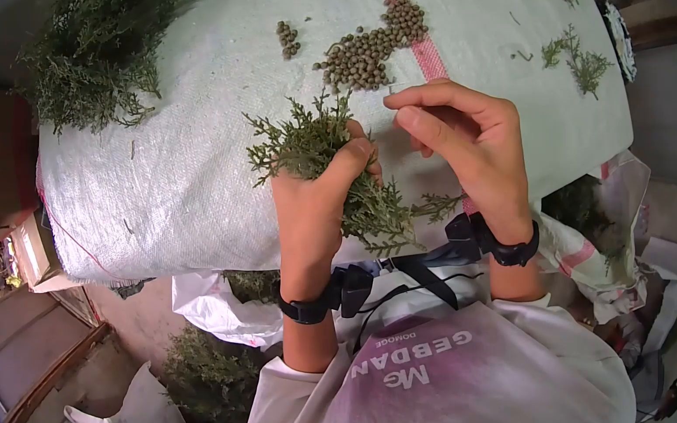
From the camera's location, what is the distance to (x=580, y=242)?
302 mm

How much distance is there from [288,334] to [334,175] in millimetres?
211

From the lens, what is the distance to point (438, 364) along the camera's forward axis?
229mm

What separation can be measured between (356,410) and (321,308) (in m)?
0.112

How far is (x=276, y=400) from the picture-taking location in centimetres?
26.5

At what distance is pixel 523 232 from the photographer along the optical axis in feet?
0.635

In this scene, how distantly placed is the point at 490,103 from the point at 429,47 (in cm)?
13.1

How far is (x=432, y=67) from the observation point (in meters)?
0.246

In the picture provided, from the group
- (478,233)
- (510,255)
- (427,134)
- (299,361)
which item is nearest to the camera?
(427,134)

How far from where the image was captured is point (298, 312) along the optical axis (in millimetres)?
250

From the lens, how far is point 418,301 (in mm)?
372

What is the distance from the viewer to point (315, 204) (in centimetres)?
18.6

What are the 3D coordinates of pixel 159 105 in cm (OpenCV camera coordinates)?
(-20.6, -11.9, 24.0)

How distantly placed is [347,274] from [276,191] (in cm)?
10.9

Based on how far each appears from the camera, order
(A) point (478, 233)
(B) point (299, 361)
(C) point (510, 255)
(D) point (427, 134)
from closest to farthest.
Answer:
(D) point (427, 134) < (C) point (510, 255) < (A) point (478, 233) < (B) point (299, 361)

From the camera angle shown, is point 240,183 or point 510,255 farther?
point 240,183

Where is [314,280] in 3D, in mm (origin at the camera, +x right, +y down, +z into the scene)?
(-22, 63, 240)

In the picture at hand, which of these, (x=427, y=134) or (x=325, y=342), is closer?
(x=427, y=134)

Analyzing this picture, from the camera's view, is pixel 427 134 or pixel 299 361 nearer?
pixel 427 134

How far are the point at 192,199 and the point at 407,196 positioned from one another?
229 mm

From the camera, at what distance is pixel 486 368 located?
0.198m

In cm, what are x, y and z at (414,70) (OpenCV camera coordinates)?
(7.9, -14.8, 24.7)

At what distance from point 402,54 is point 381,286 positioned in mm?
298
